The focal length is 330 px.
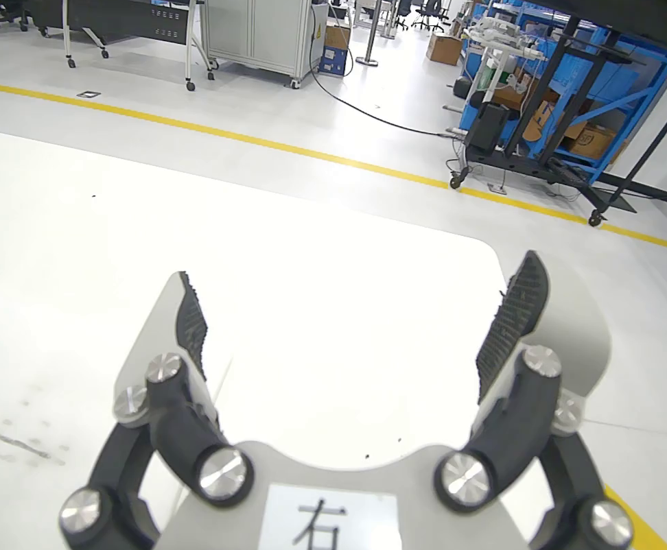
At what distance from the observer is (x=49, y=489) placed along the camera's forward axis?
0.224 meters

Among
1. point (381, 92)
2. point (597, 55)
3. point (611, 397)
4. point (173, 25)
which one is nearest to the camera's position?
point (611, 397)

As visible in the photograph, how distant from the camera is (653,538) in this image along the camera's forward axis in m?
0.895

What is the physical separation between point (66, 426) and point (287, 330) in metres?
0.203

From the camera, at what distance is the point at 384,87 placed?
3594 millimetres

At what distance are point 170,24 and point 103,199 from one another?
2.893m

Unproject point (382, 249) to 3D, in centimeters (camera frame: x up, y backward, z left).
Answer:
(4.0, -46.2, -7.5)

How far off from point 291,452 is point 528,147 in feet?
10.051

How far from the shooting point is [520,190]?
7.405ft

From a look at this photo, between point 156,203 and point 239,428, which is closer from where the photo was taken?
point 239,428

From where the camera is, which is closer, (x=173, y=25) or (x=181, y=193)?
(x=181, y=193)

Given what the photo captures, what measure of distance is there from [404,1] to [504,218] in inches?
245.35

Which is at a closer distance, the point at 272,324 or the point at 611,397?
the point at 272,324

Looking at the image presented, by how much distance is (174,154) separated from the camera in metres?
1.894

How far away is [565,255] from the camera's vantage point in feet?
5.891

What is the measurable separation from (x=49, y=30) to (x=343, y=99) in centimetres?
345.7

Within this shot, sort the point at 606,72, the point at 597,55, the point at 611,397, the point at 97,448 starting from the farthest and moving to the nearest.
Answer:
the point at 606,72 > the point at 597,55 > the point at 611,397 > the point at 97,448

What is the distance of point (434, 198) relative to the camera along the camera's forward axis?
2020 mm

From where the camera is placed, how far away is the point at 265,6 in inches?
102.62

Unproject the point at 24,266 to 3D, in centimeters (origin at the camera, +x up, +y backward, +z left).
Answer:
(0.9, -33.7, 33.6)

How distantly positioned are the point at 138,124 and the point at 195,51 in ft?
6.404

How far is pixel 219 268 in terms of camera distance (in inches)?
15.29

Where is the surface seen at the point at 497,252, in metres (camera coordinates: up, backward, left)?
(0.128, -1.727, -0.890)
